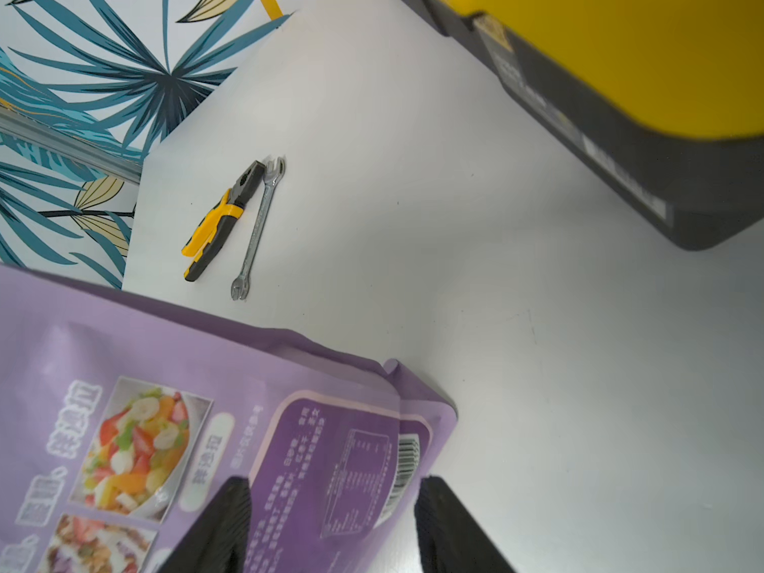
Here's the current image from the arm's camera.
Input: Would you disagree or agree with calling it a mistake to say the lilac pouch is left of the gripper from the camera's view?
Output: Disagree
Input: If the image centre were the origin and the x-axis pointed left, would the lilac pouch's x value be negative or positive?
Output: Positive
